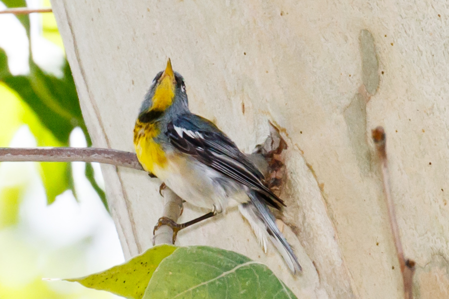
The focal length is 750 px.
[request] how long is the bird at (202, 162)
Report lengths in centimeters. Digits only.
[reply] 10.0
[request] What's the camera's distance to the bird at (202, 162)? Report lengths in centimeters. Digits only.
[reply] 32.5
